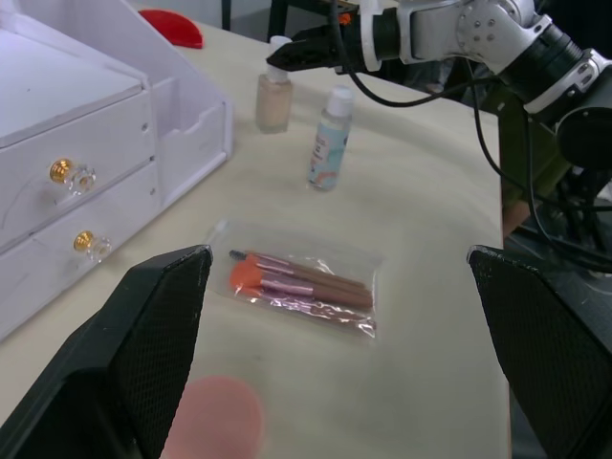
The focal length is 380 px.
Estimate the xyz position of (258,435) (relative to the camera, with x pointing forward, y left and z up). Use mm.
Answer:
(216, 27, -121)

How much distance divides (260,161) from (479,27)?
0.255m

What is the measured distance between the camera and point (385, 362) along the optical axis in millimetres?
270

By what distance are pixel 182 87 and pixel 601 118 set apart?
0.370m

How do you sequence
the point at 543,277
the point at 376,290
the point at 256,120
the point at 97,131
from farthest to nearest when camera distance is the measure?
the point at 256,120 > the point at 376,290 > the point at 97,131 > the point at 543,277

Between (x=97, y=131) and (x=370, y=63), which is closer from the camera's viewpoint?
(x=97, y=131)

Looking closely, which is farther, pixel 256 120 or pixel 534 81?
pixel 256 120

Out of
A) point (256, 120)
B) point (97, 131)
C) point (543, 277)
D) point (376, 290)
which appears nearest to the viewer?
point (543, 277)

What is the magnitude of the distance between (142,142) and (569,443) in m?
0.273

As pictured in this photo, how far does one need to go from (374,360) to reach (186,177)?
0.225 meters

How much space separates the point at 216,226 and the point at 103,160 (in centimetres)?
13.1

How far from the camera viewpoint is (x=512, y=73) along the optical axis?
0.329 meters

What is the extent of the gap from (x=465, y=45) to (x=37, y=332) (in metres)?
0.400

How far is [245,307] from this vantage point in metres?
0.288

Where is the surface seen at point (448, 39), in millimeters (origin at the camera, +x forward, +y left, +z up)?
(338, -130, 169)

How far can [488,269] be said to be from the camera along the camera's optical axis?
3.66 inches

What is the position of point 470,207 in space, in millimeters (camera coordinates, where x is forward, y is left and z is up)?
(447, -197, 23)

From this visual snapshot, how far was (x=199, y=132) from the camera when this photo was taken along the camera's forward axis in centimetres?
34.8

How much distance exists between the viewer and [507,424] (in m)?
0.252

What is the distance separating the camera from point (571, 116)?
0.309 meters

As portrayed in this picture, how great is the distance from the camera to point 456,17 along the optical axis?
1.066ft

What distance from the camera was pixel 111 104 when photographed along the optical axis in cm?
23.8
